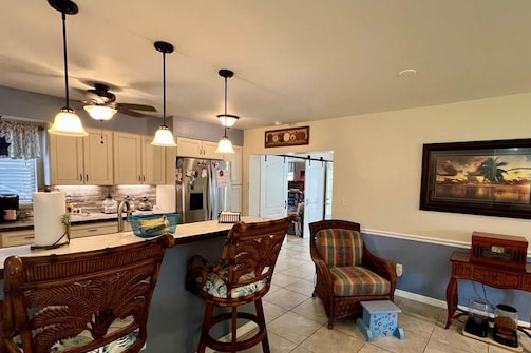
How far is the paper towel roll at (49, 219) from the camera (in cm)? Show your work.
Edge pixels: (50, 191), (50, 246)
Real span ~ 28.7 cm
Span in the image = 246 - 191 = 55 px
Focal length ~ 270 px
Distance = focal length * real span / span in the image = 270 * 28.7 / 55 = 140.9 cm
